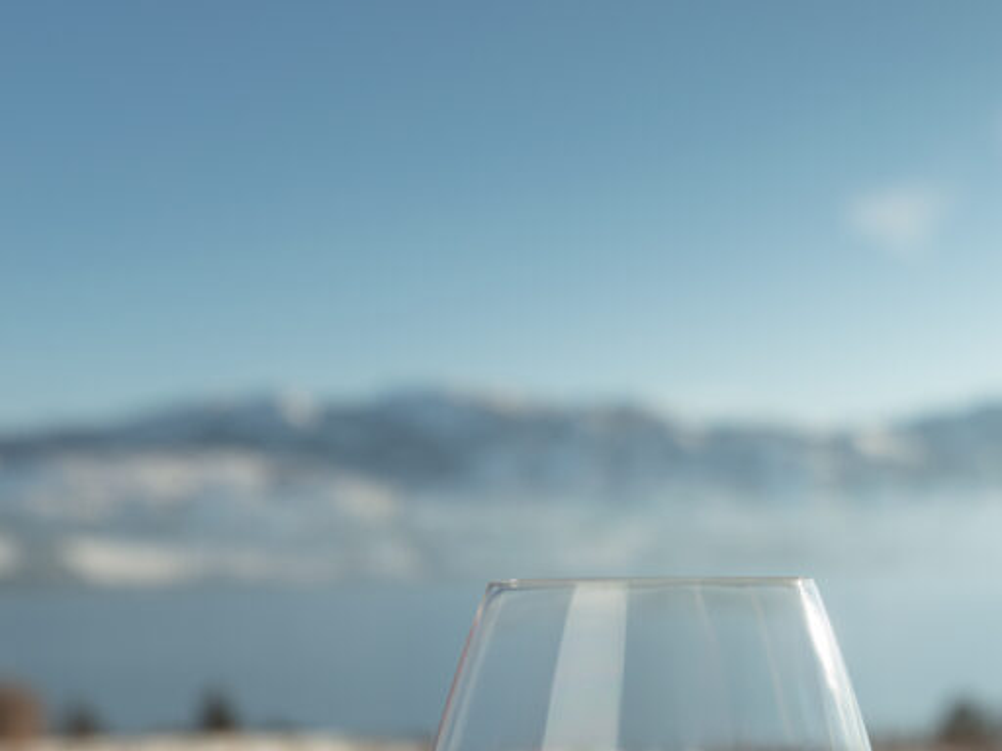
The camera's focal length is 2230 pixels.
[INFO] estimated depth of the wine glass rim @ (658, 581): 0.44 m
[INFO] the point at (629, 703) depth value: 0.43 m
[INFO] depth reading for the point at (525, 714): 0.44 m
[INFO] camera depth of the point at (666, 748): 0.43 m
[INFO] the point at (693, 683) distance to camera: 0.43 m
